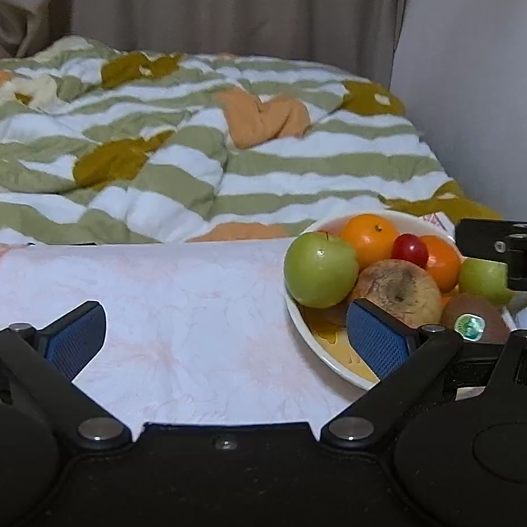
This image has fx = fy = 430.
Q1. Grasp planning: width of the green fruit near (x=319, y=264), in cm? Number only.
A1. 5

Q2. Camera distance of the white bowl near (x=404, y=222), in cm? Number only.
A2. 39

